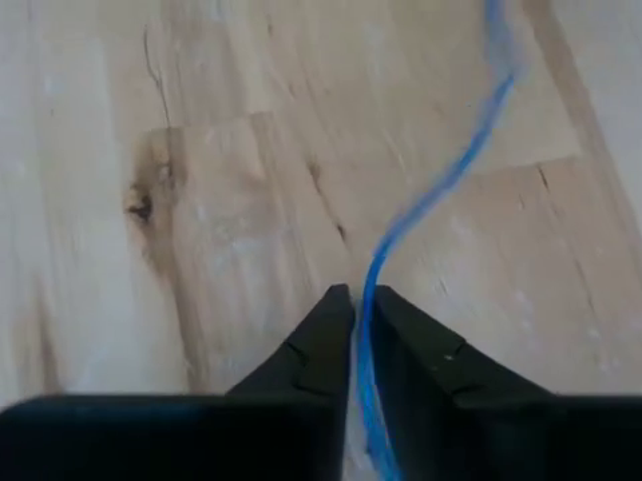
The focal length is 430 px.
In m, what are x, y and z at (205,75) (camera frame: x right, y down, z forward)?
(-0.031, -0.045, 0.115)

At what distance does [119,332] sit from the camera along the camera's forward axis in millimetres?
95

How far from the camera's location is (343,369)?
0.066 meters

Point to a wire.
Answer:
[430,201]

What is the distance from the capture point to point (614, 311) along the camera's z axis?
101 millimetres

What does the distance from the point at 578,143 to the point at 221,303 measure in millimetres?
103

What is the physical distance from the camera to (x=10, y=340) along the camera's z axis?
0.094 metres

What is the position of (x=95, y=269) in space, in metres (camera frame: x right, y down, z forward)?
(-0.052, 0.007, 0.098)

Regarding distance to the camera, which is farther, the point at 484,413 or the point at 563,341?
the point at 563,341

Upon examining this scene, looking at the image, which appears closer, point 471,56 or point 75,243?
point 75,243

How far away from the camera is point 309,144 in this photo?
11.2 cm

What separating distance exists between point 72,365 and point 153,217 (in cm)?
3.7

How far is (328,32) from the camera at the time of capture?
4.74 inches

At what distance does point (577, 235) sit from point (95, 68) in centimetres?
13.2

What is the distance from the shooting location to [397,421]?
8.2 cm

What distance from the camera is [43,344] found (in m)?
0.094

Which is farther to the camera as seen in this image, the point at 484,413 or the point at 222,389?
the point at 222,389

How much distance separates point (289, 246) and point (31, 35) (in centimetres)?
9.2
